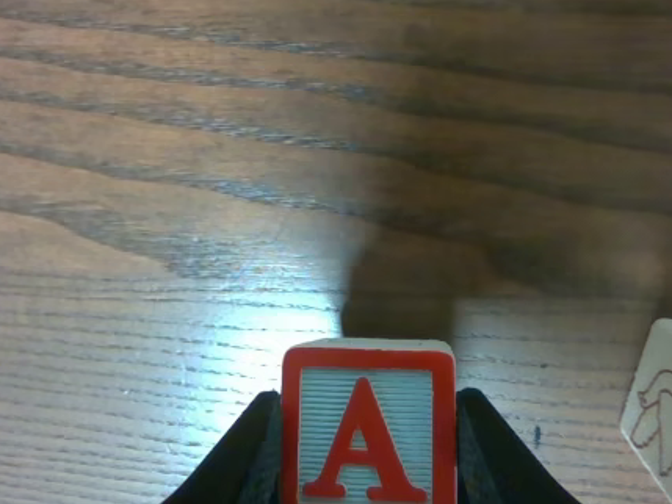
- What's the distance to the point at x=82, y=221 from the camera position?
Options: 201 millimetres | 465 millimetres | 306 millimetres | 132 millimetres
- 132 millimetres
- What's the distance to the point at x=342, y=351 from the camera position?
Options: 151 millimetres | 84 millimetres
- 84 millimetres
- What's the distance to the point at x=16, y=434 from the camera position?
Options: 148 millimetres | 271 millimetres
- 148 millimetres
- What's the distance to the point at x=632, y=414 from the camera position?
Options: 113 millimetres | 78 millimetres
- 113 millimetres
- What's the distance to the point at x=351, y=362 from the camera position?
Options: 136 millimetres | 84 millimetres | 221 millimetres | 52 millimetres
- 84 millimetres
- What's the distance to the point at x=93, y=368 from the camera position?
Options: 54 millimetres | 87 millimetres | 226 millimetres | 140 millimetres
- 140 millimetres
